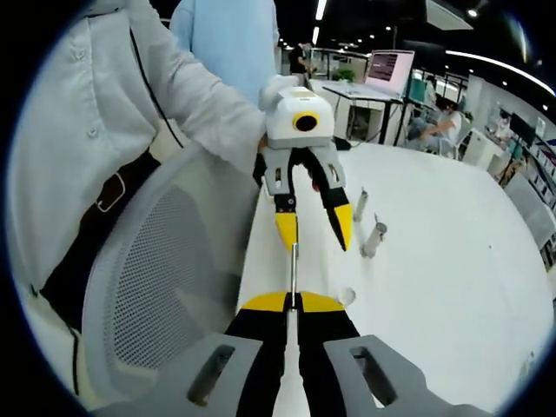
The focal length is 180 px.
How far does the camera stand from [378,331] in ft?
0.610

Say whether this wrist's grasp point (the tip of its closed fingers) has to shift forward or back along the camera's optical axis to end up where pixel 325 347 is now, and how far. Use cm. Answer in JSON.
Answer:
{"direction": "back", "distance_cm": 7.5}

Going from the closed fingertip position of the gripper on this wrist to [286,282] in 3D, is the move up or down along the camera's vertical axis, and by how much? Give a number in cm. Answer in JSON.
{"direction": "down", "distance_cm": 3.9}

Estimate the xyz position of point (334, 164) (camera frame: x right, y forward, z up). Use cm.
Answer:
(5.7, 21.0, 5.6)

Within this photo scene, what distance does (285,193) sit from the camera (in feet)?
0.636

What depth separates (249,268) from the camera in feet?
0.868

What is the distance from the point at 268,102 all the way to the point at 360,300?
0.278 metres

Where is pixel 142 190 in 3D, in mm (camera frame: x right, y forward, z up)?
(-183, 177, 26)

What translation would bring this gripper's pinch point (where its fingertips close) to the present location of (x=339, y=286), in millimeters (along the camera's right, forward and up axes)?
(70, 115, -45)

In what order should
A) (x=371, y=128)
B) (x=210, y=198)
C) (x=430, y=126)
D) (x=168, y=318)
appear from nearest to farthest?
(x=168, y=318), (x=210, y=198), (x=430, y=126), (x=371, y=128)

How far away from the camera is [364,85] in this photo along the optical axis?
73.9cm

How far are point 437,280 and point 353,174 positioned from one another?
0.319 metres

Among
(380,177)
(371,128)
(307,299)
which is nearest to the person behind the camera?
(307,299)

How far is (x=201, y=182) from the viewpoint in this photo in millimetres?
267

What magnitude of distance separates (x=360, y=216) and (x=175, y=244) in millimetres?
306

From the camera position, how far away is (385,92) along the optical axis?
1.949 ft

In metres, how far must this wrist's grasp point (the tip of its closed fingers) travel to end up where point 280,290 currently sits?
0.125

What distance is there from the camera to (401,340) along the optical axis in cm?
16.8

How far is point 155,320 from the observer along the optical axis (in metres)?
0.143

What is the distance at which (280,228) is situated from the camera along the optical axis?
185 millimetres

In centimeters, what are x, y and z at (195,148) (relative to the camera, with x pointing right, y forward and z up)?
(-15.0, 26.3, 10.3)

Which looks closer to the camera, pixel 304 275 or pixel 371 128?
pixel 304 275

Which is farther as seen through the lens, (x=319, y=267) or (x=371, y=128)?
(x=371, y=128)

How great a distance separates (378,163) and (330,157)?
1.170 feet

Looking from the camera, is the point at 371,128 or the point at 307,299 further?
the point at 371,128

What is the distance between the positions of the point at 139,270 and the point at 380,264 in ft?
1.109

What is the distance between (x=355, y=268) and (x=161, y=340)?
287 millimetres
